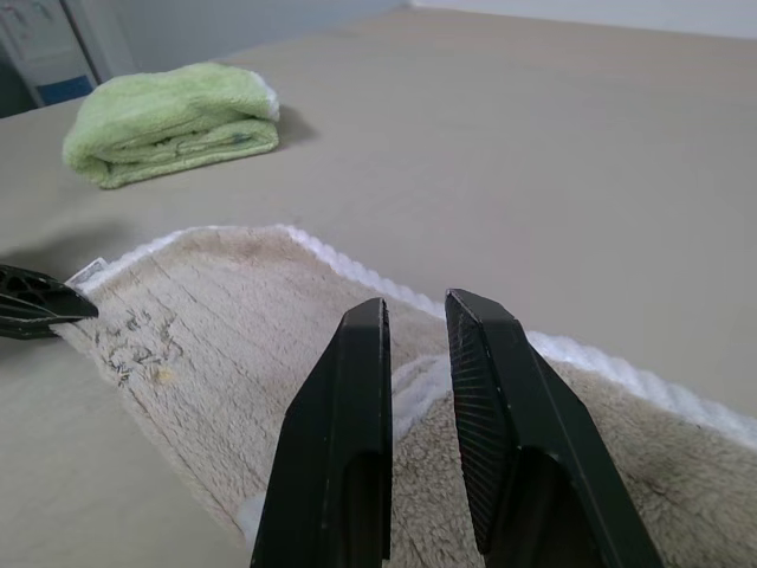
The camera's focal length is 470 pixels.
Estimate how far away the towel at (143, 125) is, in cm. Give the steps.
Physical span ~ 15.0 cm
Opposite edges: (63, 145), (275, 94)
Span in pixels = sqrt((275 - 63)**2 + (145 - 94)**2) = 218 px
Distance from the camera = focal length * physical span / span in pixels = 470 * 15.0 / 218 = 32.3 cm
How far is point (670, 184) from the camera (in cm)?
24.7
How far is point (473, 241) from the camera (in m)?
0.22
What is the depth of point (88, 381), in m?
0.18
